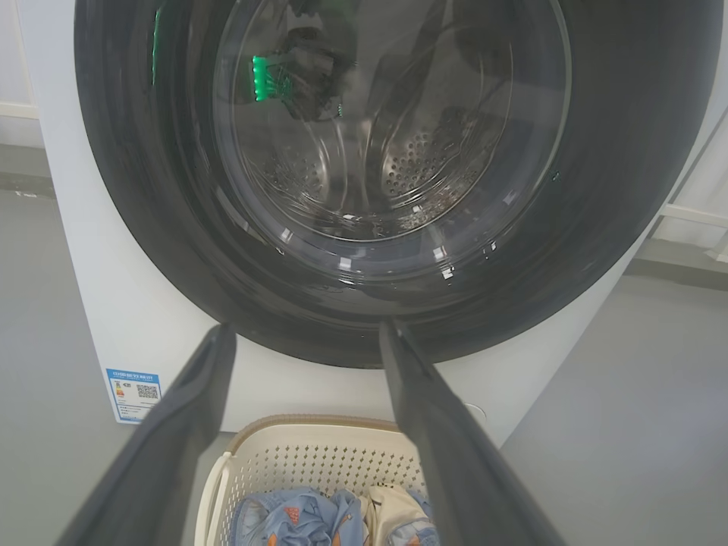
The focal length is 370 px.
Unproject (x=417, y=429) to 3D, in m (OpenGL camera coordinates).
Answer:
(0.011, -0.033, -0.077)

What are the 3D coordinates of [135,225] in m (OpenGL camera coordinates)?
(-0.204, 0.043, -0.313)

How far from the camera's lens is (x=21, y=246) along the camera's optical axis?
0.827 metres

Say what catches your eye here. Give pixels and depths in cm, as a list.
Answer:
- closed washing machine door (395, 152): 38.7 cm
- big white front-loading washing machine (137, 326): 40.1 cm
- blue label sticker (133, 390): 45.4 cm

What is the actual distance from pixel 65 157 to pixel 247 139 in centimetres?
16.2

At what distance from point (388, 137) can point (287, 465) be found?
0.409m

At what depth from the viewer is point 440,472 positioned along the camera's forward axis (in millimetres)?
66

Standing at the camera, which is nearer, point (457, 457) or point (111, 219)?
point (457, 457)

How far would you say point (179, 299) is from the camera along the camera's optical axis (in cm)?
38.9

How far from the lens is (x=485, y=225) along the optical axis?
40.6 centimetres

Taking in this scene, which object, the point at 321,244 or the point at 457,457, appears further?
the point at 321,244

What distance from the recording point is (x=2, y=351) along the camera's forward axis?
0.561 m

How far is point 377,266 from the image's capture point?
425 mm

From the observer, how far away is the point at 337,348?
40.2cm

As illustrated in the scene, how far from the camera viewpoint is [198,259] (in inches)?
13.29

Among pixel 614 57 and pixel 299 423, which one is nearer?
pixel 614 57

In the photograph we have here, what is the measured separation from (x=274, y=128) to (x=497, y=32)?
7.92 inches

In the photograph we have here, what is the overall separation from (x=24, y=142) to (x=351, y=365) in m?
1.501
